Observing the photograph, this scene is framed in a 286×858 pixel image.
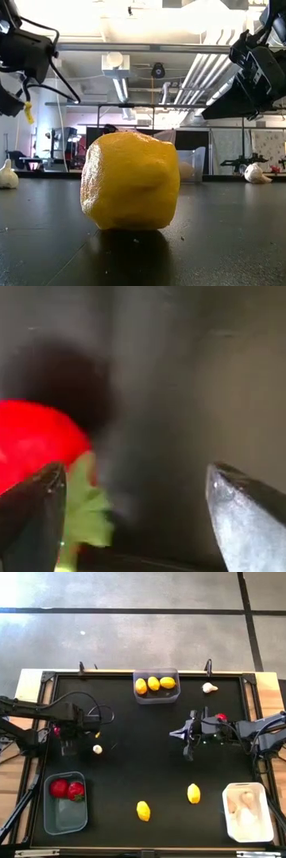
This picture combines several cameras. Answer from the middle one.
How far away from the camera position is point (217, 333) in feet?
0.426

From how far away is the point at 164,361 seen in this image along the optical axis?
137 millimetres

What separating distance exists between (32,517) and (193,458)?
0.103 meters

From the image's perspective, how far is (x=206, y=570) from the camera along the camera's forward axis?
8.18 inches

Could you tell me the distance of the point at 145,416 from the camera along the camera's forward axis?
0.151m

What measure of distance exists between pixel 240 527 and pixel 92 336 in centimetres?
8.3

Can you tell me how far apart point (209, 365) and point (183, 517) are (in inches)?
3.21

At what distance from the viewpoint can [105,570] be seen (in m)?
0.190

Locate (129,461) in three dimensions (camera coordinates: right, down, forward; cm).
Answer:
(-0.6, 1.5, 16.6)

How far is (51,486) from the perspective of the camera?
8.4 centimetres

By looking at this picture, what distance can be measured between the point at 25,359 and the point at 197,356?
0.214 ft

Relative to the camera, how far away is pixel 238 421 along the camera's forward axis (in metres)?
0.151

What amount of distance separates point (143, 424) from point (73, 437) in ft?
0.112

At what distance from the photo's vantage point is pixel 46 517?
0.078 metres

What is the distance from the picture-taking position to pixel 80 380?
0.142 m

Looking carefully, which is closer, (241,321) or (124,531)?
(241,321)

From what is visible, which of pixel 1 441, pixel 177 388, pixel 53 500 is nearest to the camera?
pixel 53 500

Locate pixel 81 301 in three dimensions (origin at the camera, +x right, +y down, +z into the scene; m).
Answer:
(-0.021, -0.045, 0.125)

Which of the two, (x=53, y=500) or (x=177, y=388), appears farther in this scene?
(x=177, y=388)

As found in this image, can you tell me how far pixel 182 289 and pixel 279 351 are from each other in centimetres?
4.1

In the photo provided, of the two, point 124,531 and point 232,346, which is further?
point 124,531

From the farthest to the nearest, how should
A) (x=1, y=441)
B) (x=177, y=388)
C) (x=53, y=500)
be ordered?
(x=177, y=388) → (x=1, y=441) → (x=53, y=500)

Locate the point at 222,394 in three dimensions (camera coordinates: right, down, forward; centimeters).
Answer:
(3.0, -1.4, 14.4)
